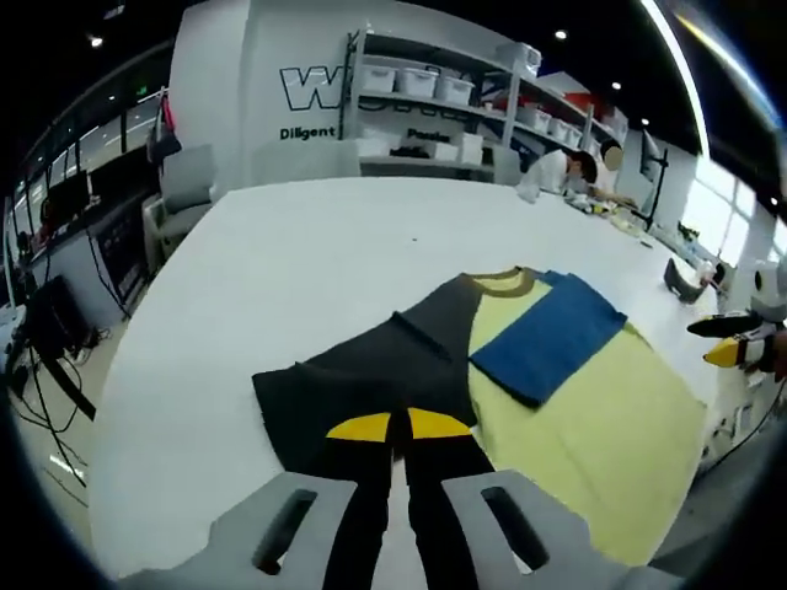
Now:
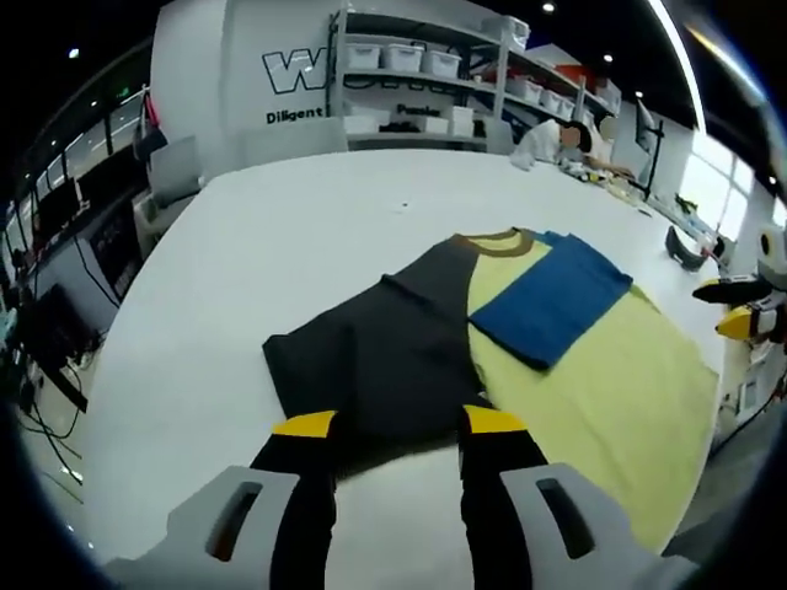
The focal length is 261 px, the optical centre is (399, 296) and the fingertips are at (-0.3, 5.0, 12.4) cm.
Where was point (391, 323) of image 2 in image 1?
[398, 360]
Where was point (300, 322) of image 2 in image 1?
[315, 352]
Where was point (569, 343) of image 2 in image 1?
[562, 381]
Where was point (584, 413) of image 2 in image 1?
[570, 447]
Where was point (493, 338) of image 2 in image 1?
[490, 377]
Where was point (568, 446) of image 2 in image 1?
[551, 476]
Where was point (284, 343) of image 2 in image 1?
[299, 372]
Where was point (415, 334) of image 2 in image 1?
[419, 371]
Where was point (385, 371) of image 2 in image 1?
[391, 404]
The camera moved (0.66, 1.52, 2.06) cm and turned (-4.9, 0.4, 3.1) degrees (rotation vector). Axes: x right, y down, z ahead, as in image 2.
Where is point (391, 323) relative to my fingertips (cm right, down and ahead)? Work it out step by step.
Same point in image 1: (398, 360)
Lens distortion: small
With the camera's turn undone = (398, 360) rotated by (4.9, -0.4, -3.1) degrees = (399, 337)
Parallax in y = 337 - 323 = 14 px
Pixels from centre = 337 - 296 = 41 px
Depth = (focal length * move down - pixels from centre * move ahead) / parallax = (261 * 1.52 - 41 * 2.06) / 14 = (396.72 - 84.46) / 14 = 312.26 / 14 = 22.3 cm
Right of the camera = (x - centre x) * depth / focal length = (391 - 399) * 22.3 / 261 = -0.7 cm
Down from the camera = (y - centre y) * depth / focal length = (323 - 296) * 22.3 / 261 = 2.3 cm
From the fingertips = (right, down, depth) - fingertips = (-0.7, 2.3, 22.3) - (-0.3, 5.0, 12.4) = (-0.4, -2.7, 9.9) cm
Would the fingertips close on that exact spot? no
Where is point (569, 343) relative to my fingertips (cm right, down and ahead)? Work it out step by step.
Same point in image 1: (562, 381)
Lens distortion: too large to triangulate
Depth: about 20.8 cm
Right of the camera: about 16.3 cm
Down from the camera: about 4.5 cm
From the fingertips = (right, down, depth) - fingertips = (16.3, 4.5, 20.8) - (-0.3, 5.0, 12.4) = (16.6, -0.5, 8.4) cm
Would the fingertips close on that exact spot? no
